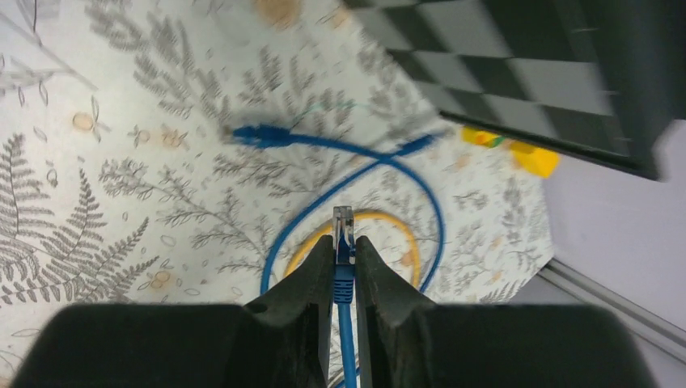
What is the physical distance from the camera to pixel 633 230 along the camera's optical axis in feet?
1.182

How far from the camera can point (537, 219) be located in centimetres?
44.1

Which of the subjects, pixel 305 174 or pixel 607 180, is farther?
pixel 607 180

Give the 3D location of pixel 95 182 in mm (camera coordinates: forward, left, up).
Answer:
(192, 139, 9)

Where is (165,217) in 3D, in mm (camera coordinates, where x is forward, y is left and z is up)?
(218, 113, -12)

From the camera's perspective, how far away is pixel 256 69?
0.210m

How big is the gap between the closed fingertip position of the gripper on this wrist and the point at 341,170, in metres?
0.125

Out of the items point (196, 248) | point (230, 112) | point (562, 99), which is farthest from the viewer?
point (196, 248)

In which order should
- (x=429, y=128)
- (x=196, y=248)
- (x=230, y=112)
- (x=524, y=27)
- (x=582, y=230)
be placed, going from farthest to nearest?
(x=582, y=230)
(x=429, y=128)
(x=196, y=248)
(x=230, y=112)
(x=524, y=27)

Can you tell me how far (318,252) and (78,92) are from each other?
0.507 feet

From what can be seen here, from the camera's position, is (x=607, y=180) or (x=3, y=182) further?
(x=607, y=180)

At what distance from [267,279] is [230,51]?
16.4 cm

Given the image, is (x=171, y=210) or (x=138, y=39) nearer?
(x=138, y=39)

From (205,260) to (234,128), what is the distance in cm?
9.5

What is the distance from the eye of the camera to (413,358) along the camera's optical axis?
38 mm

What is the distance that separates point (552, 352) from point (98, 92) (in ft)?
0.712

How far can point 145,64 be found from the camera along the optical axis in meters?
0.182

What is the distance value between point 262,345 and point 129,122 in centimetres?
19.3

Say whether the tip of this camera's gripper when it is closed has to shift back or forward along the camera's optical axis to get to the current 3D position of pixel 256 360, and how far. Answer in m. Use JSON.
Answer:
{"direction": "back", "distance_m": 0.111}

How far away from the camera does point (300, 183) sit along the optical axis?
255 millimetres

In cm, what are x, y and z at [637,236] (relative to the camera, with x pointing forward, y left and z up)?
(36.2, -30.4, -4.0)

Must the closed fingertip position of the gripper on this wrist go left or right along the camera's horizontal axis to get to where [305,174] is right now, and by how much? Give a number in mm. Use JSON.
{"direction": "left", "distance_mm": 29}

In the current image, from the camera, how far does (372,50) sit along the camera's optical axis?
24.2cm

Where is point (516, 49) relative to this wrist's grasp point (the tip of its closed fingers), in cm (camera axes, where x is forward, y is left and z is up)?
(0.2, -7.5, 8.3)

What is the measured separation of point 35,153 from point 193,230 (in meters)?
0.090

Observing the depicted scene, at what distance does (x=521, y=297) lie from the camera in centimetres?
53.3

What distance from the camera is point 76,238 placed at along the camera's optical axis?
0.650ft
